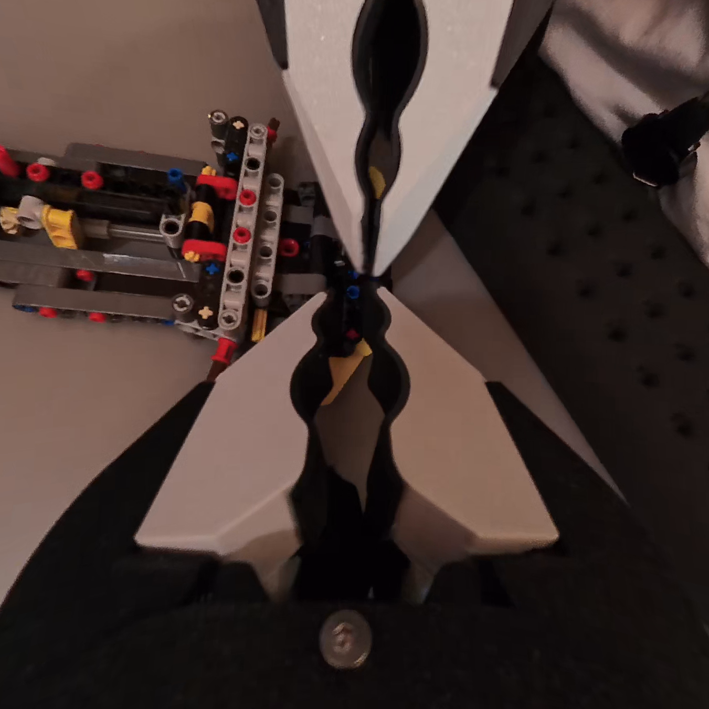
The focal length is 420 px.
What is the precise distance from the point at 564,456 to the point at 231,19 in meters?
0.256

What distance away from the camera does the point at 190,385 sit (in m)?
0.157

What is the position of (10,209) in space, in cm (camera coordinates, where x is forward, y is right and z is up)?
(14.5, -11.9, 5.0)

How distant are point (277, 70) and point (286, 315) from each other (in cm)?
13.9

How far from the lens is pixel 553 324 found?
6.76 inches

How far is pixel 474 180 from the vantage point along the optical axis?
185mm

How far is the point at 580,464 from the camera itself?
7.8cm

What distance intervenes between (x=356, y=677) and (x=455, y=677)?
0.011 meters

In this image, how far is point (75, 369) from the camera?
0.151 meters

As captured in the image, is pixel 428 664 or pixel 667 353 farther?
pixel 667 353

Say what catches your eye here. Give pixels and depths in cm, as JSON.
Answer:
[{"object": "plain grey-beige tabletop", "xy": [77, 21], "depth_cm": 19.6}, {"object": "dark perforated panel", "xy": [666, 331], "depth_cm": 17.7}]

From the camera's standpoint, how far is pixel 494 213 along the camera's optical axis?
0.182 m

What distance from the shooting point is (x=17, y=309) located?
15.3cm

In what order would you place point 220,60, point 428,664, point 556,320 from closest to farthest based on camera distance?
point 428,664
point 556,320
point 220,60

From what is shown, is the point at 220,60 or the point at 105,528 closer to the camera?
the point at 105,528

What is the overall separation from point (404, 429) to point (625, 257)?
0.160 m

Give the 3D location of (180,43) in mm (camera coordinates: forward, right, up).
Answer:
(204, -85, 153)

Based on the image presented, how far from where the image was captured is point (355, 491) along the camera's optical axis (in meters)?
0.155
